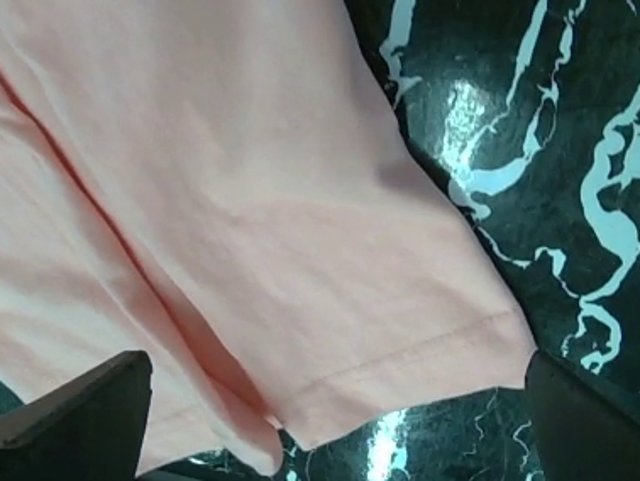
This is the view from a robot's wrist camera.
**Taking the spot at column 288, row 78 as the reference, how far behind it is the spot at column 180, row 397 in depth?**
about 87 mm

**need distance the spot at column 612, row 126 to the spot at column 605, row 256**
about 46 mm

**what depth is the spot at column 605, row 256 at**
about 213 mm

**What's the camera-distance offset of the spot at column 612, row 126 beyond the spot at column 591, row 439?**
about 80 mm

**Range to the spot at column 574, row 259?**
about 216 mm

**In this picture, how far from the camera is the spot at column 634, row 371?**
about 236 mm

